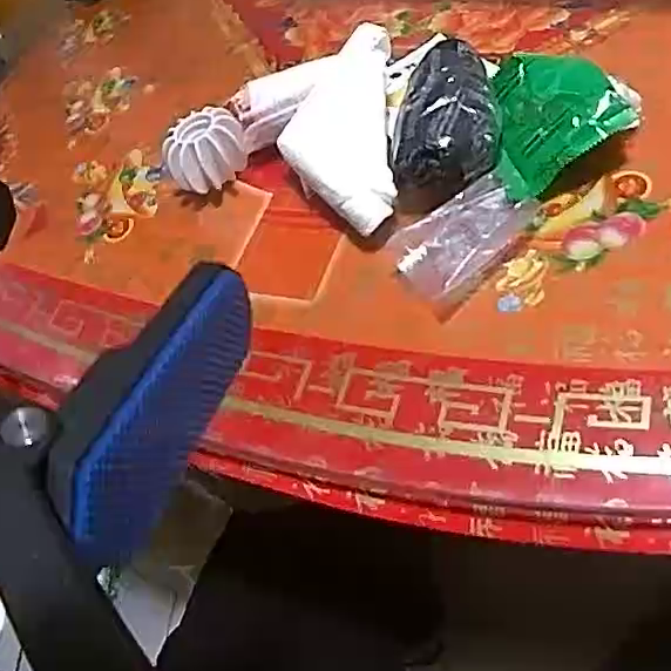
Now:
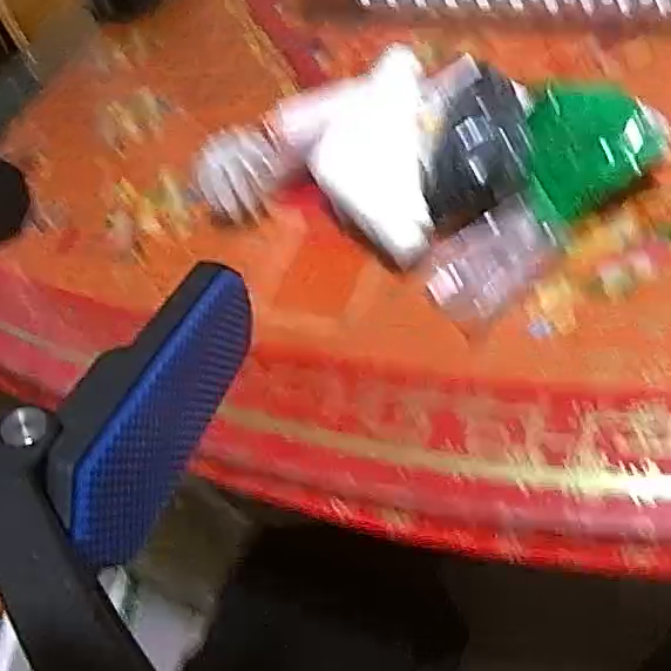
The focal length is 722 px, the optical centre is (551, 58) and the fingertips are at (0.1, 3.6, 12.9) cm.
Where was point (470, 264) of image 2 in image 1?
[440, 241]
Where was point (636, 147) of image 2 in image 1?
[606, 121]
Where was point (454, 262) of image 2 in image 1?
[425, 240]
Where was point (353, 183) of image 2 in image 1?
[321, 159]
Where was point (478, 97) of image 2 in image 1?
[447, 73]
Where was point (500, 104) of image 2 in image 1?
[469, 79]
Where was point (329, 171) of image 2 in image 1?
[297, 148]
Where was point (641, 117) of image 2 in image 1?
[611, 91]
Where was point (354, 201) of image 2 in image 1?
[322, 177]
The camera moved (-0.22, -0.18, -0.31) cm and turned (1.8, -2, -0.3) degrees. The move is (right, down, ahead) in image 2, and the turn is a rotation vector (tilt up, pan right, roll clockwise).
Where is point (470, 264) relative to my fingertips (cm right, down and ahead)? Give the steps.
Match in image 1: (440, 241)
Lens distortion: small
Without the rotation = (440, 241) rotated by (-1.8, 2, 0.3) degrees = (464, 264)
Parallax in x = 464 - 470 = -6 px, too small to triangulate
Depth ≈ 27.5 cm
Right of the camera ≈ -3.2 cm
Down from the camera ≈ 8.1 cm
From the fingertips = (right, down, depth) - fingertips = (-3.2, 8.1, 27.5) - (0.1, 3.6, 12.9) = (-3.3, 4.5, 14.6) cm
Between the fingers? no
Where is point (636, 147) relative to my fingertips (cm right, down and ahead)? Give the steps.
Match in image 1: (606, 121)
Lens distortion: small
Without the rotation = (606, 121) rotated by (-1.8, 2, 0.3) degrees = (631, 145)
Parallax in x = 631 - 636 = -5 px, too small to triangulate
Depth ≈ 30.1 cm
Right of the camera = (x - centre x) · depth / focal length = (636 - 551) · 30.1 / 722 = 3.5 cm
Down from the camera = (y - centre y) · depth / focal length = (147 - 58) · 30.1 / 722 = 3.7 cm
From the fingertips = (right, down, depth) - fingertips = (3.5, 3.7, 30.1) - (0.1, 3.6, 12.9) = (3.4, 0.1, 17.2) cm
Between the fingers? no
